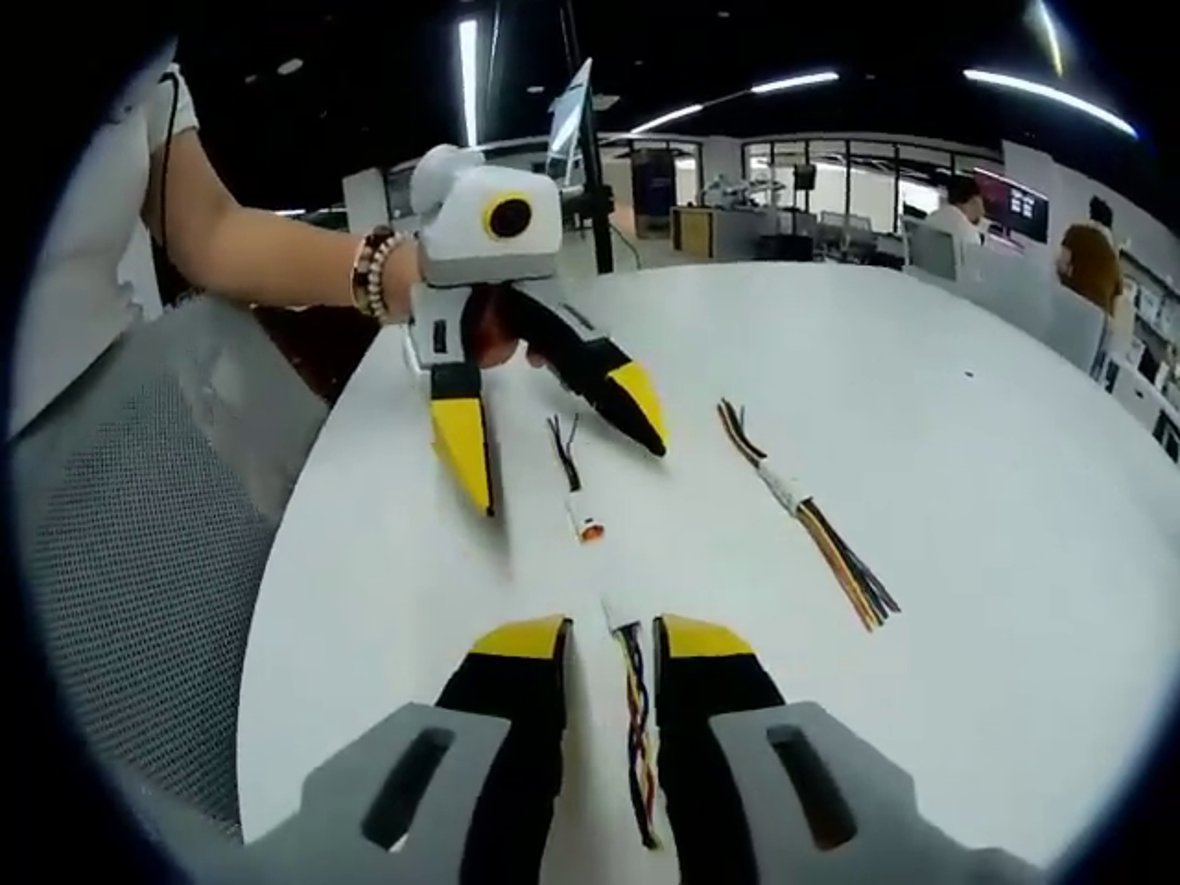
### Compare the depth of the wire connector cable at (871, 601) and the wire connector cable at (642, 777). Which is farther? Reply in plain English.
The wire connector cable at (871, 601) is deeper.

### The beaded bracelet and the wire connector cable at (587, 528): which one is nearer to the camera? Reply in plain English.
It looks like the wire connector cable is nearer.

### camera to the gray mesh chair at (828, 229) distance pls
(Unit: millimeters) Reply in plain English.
The gray mesh chair at (828, 229) sits about 4057 mm away.

